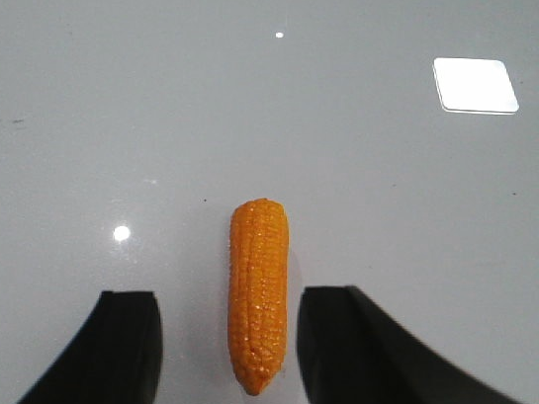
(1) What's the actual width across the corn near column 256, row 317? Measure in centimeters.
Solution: 3.8 centimeters
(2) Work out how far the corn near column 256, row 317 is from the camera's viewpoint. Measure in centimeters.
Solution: 30.8 centimeters
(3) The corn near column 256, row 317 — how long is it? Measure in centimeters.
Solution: 13.4 centimeters
